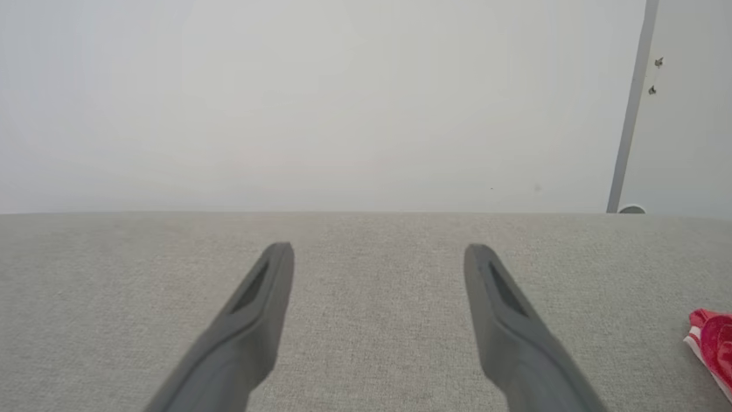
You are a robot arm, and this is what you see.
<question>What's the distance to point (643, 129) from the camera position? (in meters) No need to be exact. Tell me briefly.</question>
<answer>Point (643, 129) lies at roughly 0.56 m from the camera.</answer>
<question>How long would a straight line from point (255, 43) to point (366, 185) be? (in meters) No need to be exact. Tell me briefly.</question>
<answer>The 3D distance between point (255, 43) and point (366, 185) comes to 0.25 m.</answer>
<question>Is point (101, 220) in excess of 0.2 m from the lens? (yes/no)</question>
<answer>yes</answer>
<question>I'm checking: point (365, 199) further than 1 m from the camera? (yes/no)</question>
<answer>no</answer>
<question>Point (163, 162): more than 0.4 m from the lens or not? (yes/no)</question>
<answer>yes</answer>
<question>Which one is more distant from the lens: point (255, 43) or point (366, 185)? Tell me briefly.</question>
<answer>Of point (255, 43) and point (366, 185), the one farther from the camera is point (366, 185).</answer>
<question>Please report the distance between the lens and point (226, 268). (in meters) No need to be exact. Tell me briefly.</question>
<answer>In camera coordinates, point (226, 268) has a depth of 0.38 m.</answer>
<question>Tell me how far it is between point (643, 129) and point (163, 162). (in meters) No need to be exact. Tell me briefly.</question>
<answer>Point (643, 129) and point (163, 162) are 0.69 m apart.</answer>
